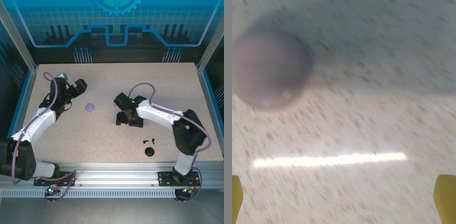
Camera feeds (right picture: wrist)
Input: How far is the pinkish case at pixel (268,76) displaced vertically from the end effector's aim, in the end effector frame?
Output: It's 34 millimeters up.
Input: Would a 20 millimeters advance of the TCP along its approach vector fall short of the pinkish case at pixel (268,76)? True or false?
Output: true
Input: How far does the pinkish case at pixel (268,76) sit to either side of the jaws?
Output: Estimate: 38 millimeters to the left.
